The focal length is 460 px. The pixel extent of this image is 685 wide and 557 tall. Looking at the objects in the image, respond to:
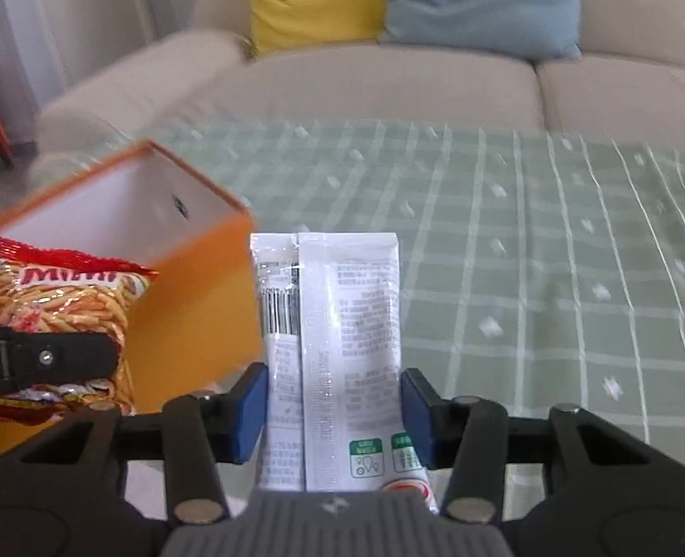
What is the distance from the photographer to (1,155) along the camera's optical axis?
1.973 m

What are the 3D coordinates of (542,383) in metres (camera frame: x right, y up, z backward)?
(0.136, -0.072, -0.289)

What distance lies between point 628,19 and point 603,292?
0.810 metres

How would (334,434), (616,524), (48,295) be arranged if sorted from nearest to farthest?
(616,524), (334,434), (48,295)

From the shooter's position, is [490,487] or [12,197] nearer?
[490,487]

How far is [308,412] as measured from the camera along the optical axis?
0.141 metres

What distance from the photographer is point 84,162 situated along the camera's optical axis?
27.96 inches

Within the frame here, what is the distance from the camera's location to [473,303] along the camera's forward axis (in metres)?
0.356

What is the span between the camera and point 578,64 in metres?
0.750

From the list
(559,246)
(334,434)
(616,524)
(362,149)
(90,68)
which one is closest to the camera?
(616,524)

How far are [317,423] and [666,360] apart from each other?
0.937 ft

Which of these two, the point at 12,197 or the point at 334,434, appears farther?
the point at 12,197

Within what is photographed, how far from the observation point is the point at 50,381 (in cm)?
13.4

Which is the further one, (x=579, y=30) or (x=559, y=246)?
(x=579, y=30)

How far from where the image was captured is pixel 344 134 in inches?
24.84

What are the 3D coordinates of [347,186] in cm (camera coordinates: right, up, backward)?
(0.6, 10.3, -51.8)

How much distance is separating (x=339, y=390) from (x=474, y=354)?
199 millimetres

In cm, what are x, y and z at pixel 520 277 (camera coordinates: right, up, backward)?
(14.9, 0.1, -36.8)

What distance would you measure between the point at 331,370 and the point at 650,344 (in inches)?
10.91

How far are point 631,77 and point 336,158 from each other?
0.599 m

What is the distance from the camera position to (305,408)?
0.464 ft

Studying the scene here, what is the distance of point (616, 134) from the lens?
1.791 ft

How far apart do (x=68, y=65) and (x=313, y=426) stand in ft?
8.696
